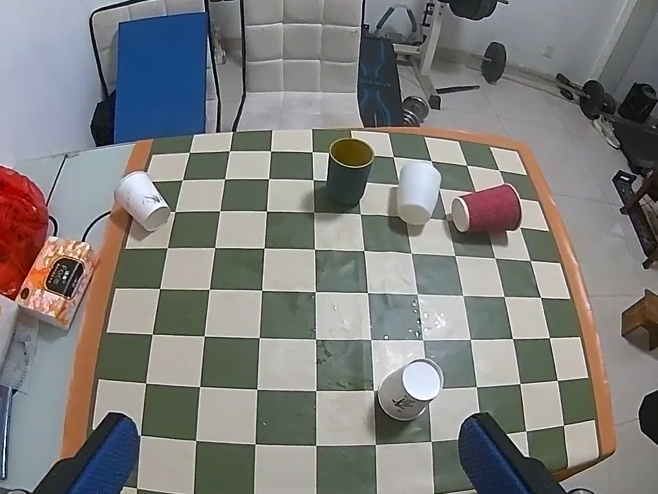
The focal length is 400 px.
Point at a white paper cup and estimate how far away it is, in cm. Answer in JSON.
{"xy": [408, 390], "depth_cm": 43.8}
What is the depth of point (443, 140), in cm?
75.6
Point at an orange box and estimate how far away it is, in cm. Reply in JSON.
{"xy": [58, 282], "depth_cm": 52.5}
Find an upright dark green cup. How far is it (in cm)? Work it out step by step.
Pixel: (347, 172)
Edges: (327, 168), (368, 177)
Apparent span = √((368 − 327)² + (177 − 168)²) = 42 px
True span ≈ 6.5 cm
Distance from the camera = focal length × true span ÷ apparent span = 400 × 6.5 ÷ 42 = 61.9 cm
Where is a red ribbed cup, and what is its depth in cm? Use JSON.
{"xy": [488, 207], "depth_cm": 59.6}
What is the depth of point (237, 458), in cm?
47.8
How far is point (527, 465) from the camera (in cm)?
7.9
